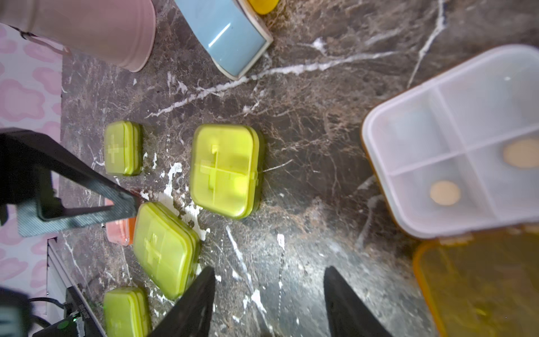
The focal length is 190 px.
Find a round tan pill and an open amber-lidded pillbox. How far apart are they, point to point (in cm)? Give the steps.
Round tan pill: at (444, 192), depth ≈ 8.6 cm
Open amber-lidded pillbox: at (455, 140), depth ≈ 8.3 cm
Gap in the image plane ≈ 2.2 cm
Depth gap = 8.6 − 8.3 = 0.3 cm
Total distance = √(gap in the image plane² + depth gap²) = √(2.2² + 0.3²) = 2.2 cm
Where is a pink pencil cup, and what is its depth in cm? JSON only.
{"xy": [87, 29], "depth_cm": 20.0}
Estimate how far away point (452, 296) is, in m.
0.096
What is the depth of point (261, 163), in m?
0.154
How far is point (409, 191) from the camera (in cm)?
9.3
